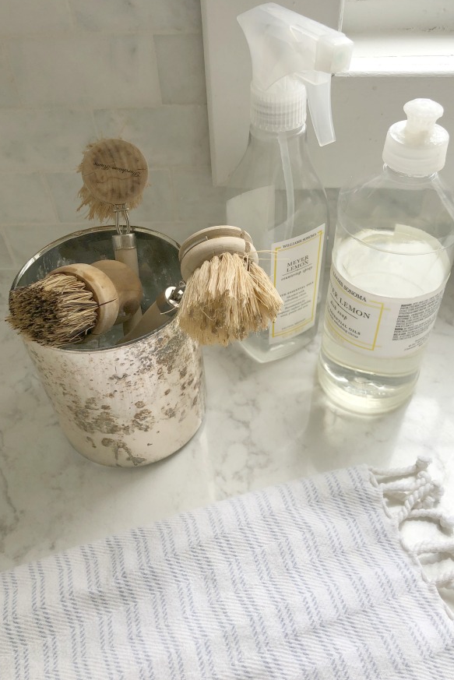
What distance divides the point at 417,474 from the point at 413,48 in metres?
0.35

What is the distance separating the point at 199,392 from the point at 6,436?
0.17m

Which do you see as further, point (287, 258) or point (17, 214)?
point (17, 214)

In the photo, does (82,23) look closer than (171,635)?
No

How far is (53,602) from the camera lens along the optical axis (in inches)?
14.3

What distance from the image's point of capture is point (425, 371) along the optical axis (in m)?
0.52

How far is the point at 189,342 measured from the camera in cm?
40

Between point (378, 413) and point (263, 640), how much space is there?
0.70 feet

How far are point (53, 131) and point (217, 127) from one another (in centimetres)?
14

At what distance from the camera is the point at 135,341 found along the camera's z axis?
35 centimetres

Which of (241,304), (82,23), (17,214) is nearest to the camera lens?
(241,304)

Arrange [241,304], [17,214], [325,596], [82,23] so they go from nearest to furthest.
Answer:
[241,304]
[325,596]
[82,23]
[17,214]

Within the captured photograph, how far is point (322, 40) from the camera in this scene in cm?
34

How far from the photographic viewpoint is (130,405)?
1.27ft

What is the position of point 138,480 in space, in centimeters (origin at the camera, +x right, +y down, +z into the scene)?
(-7, 11, 45)

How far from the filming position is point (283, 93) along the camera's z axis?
379 mm

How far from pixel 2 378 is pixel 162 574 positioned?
254 mm

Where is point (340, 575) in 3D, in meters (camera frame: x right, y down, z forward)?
(0.07, 0.15, 0.37)

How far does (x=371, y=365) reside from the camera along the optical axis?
489 millimetres

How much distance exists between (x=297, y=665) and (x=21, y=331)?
250 mm

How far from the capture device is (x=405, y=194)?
50 centimetres

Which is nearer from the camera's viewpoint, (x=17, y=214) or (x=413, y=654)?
(x=413, y=654)

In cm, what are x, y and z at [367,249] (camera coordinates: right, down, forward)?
(12, -8, 49)
